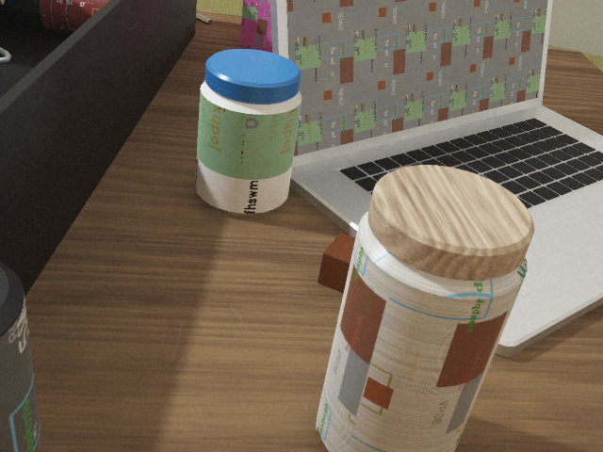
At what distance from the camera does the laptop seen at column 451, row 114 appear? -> Somewhere near 65.3 cm.
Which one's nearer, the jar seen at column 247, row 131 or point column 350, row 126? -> The jar seen at column 247, row 131 is the nearer one.
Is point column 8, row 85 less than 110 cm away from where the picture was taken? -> yes
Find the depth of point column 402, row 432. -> About 29.5 cm.
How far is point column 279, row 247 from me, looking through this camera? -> Close to 47.9 cm.
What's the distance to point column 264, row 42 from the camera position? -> Roughly 78.7 cm from the viewpoint.
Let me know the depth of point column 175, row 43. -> It's 71.3 cm away.
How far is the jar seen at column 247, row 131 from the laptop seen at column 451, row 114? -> They're about 26.6 cm apart.
